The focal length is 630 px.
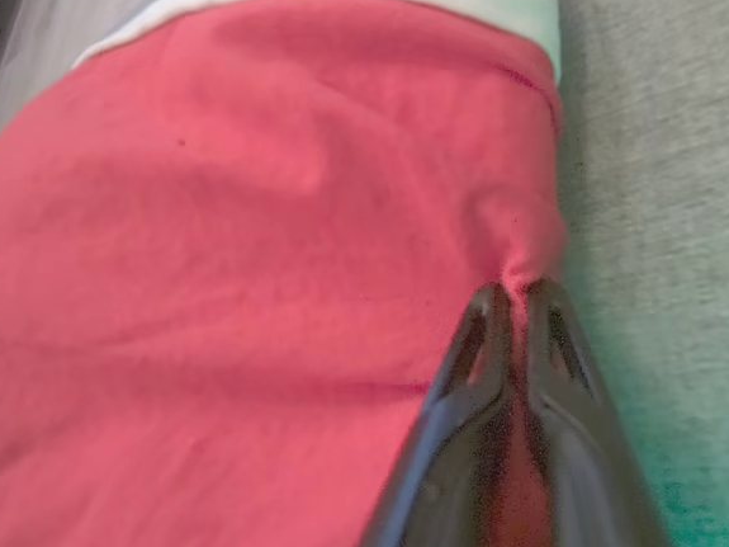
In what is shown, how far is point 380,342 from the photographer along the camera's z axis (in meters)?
0.10

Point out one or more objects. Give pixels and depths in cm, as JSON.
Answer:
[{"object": "red cloth", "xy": [180, 277], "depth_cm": 12.4}]

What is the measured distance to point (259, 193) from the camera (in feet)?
0.38

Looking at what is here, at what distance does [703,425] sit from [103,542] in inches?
4.11

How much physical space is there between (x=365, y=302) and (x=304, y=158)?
27 millimetres

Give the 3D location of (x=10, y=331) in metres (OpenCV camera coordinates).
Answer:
(-0.068, 0.011, 0.140)

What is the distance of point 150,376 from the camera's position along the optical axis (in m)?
0.12

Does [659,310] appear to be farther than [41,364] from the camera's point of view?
No

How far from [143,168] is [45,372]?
4.4cm

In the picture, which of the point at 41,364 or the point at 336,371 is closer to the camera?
the point at 336,371

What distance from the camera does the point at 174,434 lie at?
12.3 centimetres

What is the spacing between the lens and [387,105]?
0.11m

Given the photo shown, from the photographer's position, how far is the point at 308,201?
111mm

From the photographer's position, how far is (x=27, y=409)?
13.8 cm

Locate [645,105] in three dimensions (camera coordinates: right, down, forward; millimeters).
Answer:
(48, -29, 99)

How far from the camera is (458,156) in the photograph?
0.335ft

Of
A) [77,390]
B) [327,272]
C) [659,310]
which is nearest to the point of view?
[659,310]

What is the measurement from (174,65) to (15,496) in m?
0.09
